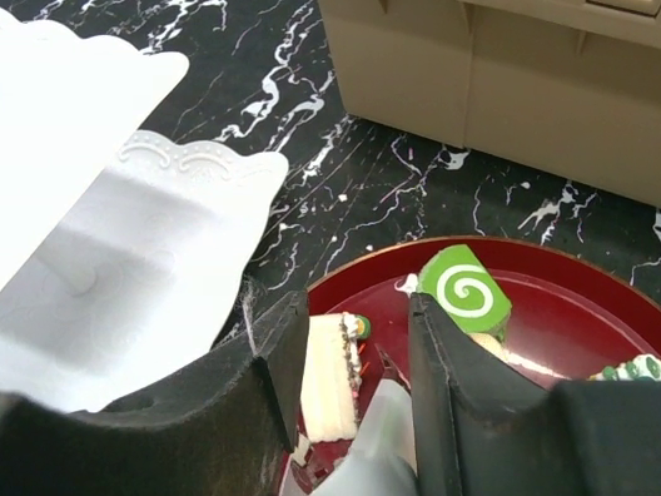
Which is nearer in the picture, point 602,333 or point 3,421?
point 3,421

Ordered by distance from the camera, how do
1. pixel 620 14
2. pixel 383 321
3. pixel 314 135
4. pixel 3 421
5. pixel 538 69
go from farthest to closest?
pixel 314 135 > pixel 383 321 > pixel 538 69 > pixel 620 14 > pixel 3 421

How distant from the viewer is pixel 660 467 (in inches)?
1.14

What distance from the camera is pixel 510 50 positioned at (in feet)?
0.997

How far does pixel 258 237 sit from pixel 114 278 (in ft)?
0.350

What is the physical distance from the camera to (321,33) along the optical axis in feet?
1.666

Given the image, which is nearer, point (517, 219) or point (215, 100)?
point (517, 219)

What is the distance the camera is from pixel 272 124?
0.455 meters

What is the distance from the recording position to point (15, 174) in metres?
0.275

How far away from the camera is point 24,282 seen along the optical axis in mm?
399

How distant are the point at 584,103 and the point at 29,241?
0.981ft

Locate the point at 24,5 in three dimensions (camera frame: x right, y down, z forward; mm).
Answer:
(-314, -251, 586)

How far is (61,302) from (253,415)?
36.3 centimetres

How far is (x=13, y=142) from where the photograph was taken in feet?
0.949

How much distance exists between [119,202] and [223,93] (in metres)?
0.132

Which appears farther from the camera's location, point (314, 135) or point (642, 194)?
point (314, 135)

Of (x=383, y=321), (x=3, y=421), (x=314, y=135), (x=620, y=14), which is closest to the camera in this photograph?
(x=3, y=421)

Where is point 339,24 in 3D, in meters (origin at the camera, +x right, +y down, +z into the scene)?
(0.007, -0.146, 0.353)

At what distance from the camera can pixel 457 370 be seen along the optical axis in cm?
8.8

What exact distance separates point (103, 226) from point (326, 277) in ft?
0.602

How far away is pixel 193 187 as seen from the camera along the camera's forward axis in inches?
16.63

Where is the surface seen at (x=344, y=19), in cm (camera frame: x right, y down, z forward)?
(1.0, -14.7, 34.7)

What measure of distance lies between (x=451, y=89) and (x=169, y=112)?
0.251 m
